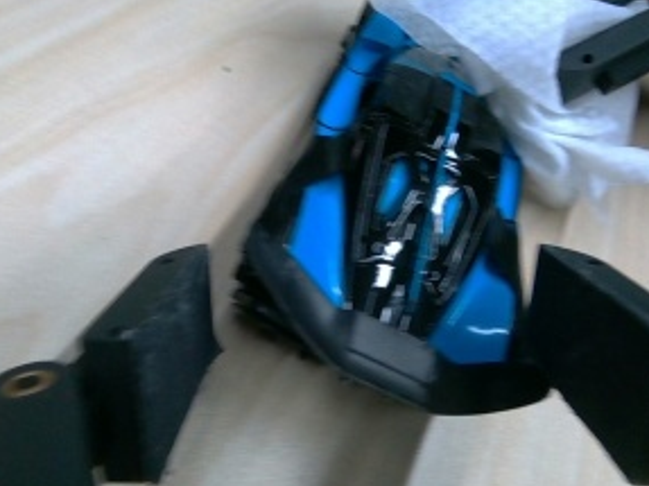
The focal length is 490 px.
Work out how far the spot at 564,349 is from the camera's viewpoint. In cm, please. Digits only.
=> 8.3
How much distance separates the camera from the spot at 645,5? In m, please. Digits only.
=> 0.148
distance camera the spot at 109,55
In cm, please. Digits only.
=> 14.6
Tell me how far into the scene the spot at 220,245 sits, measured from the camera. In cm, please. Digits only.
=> 12.7
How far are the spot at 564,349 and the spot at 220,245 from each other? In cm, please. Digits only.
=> 8.2
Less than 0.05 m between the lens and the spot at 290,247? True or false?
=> false
